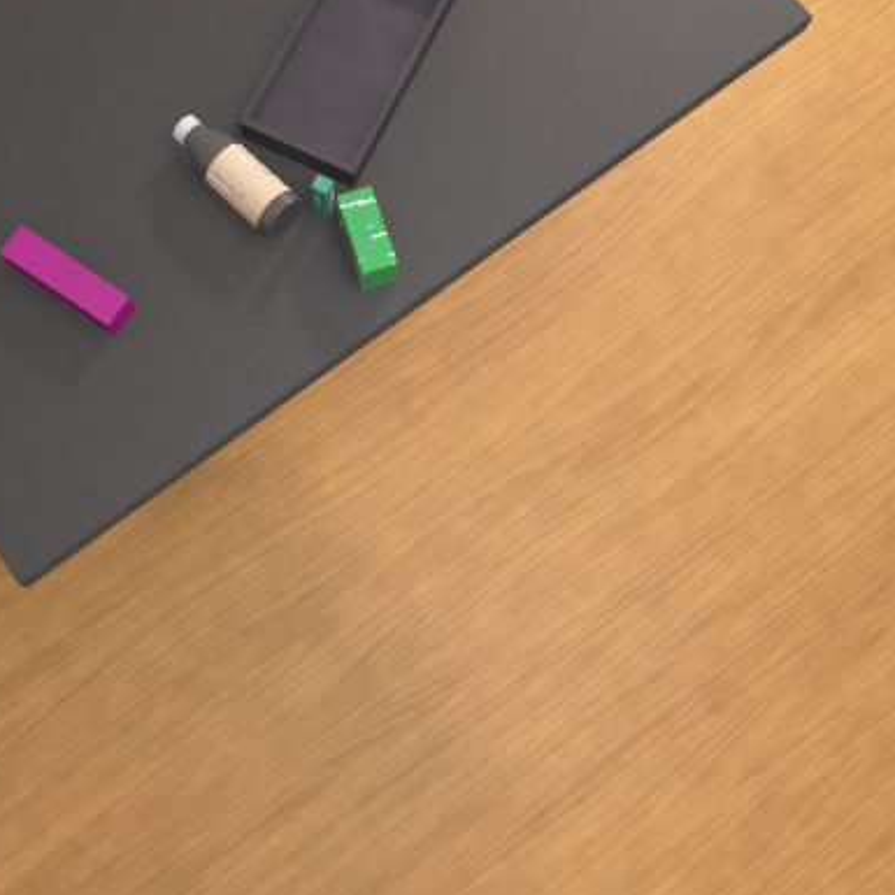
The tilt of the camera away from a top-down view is 13°.
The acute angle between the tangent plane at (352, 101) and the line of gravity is 90°.
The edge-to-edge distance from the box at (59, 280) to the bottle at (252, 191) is 14 centimetres.
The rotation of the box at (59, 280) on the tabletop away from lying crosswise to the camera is 33°.
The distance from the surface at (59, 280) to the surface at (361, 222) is 31 centimetres.
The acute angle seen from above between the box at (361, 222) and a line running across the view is 71°.
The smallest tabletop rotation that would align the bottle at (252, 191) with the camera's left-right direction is 43°.
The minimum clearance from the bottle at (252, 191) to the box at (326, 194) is 1 centimetre.
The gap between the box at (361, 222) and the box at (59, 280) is 23 centimetres.
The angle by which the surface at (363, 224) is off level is 1°.
